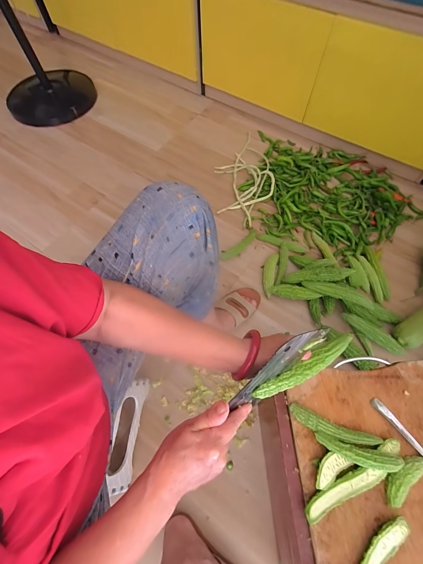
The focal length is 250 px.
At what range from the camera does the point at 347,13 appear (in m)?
0.735

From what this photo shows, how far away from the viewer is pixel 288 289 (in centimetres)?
74.2

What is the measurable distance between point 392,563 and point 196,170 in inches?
42.90

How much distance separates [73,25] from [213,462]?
2095 millimetres

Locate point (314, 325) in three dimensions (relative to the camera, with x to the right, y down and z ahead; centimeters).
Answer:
(29.0, 12.4, 71.6)

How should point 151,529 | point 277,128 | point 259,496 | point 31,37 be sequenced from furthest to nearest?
point 31,37, point 277,128, point 259,496, point 151,529

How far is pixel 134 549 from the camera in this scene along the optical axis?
0.856 ft

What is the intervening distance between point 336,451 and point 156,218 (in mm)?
447

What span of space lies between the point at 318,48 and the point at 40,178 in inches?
43.66

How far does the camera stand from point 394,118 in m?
0.915

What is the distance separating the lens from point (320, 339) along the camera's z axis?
0.335 m

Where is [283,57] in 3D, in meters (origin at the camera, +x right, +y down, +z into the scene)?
(0.270, -0.840, 0.951)

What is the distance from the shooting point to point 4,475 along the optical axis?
19.3 centimetres

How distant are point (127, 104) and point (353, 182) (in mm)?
1117

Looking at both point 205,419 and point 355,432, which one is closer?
point 205,419

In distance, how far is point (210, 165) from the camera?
0.993m

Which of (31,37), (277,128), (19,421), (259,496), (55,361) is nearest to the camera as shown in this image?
(19,421)

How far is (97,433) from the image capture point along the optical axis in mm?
290

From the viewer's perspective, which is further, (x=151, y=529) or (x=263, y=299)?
(x=263, y=299)

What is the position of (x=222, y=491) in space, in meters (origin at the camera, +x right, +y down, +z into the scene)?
(0.027, 0.488, 0.591)

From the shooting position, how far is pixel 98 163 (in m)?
1.031

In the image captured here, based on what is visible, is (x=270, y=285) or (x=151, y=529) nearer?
(x=151, y=529)

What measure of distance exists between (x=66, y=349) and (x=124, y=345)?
0.098 metres
